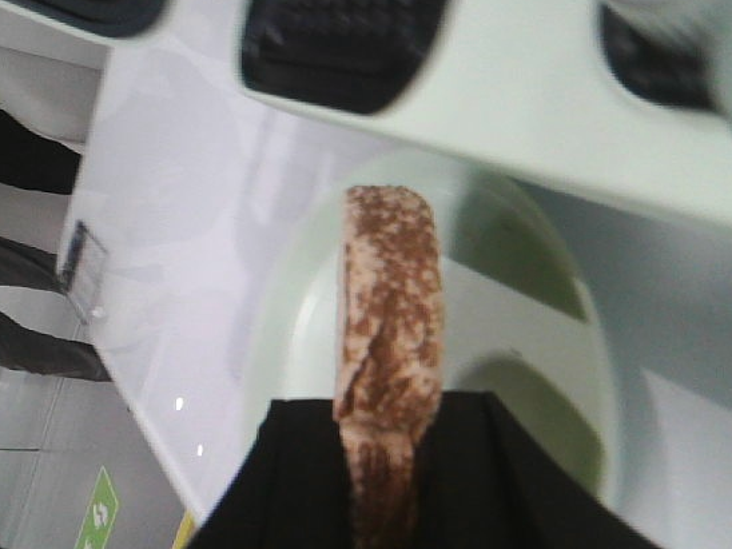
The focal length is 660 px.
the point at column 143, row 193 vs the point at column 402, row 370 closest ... point at column 402, row 370
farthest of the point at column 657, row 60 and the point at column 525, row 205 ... point at column 525, row 205
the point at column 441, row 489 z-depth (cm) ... 8.7
